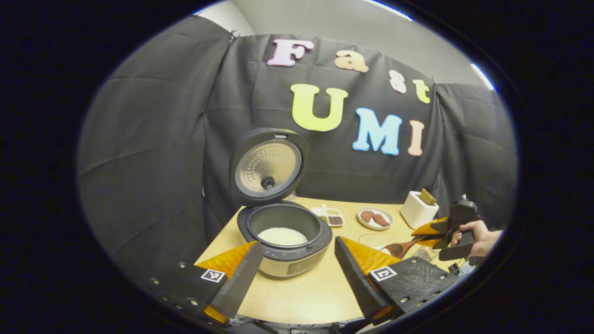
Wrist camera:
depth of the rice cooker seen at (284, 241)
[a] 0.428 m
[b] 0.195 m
a
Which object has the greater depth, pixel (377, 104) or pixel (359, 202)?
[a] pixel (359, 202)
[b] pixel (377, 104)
a
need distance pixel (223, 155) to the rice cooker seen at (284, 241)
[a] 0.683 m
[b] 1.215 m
a
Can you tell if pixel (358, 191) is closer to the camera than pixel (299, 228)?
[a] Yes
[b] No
b
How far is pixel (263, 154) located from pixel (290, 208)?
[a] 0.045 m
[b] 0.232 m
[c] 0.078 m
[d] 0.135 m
b
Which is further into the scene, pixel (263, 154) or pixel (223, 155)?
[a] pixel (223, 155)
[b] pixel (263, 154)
a
